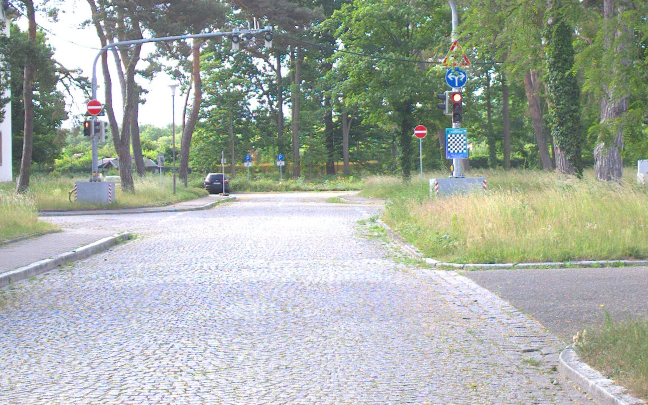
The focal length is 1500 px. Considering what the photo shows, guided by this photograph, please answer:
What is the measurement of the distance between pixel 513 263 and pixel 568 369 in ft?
36.8

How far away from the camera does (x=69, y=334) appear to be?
1393 centimetres

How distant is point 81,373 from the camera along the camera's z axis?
11.2 m

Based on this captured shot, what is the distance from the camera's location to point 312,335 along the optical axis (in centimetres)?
1362

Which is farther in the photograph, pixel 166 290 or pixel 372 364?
pixel 166 290

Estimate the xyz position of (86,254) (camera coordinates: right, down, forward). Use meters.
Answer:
(-4.22, 0.92, 26.58)

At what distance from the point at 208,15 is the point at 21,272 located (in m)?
43.2

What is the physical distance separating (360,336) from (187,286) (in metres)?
6.09

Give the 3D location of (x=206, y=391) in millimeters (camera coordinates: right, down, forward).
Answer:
(-796, 1270, 10128)

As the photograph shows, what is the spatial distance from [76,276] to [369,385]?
11747 millimetres

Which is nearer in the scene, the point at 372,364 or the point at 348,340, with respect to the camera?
the point at 372,364

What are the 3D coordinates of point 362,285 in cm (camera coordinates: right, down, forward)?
(49, 104, 1893)

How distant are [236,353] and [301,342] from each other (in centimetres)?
102

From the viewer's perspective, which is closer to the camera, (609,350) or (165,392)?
(165,392)

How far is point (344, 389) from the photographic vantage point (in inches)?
405

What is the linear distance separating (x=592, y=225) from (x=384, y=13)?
150 feet

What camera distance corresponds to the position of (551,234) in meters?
23.5

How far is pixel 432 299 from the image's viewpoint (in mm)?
17326

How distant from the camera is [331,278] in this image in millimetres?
19979

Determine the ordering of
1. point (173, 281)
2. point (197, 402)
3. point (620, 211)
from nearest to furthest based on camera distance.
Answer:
point (197, 402) → point (173, 281) → point (620, 211)

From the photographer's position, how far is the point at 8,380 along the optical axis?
36.1 feet

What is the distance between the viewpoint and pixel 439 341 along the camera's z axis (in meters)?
13.2

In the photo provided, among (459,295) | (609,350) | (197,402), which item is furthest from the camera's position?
(459,295)
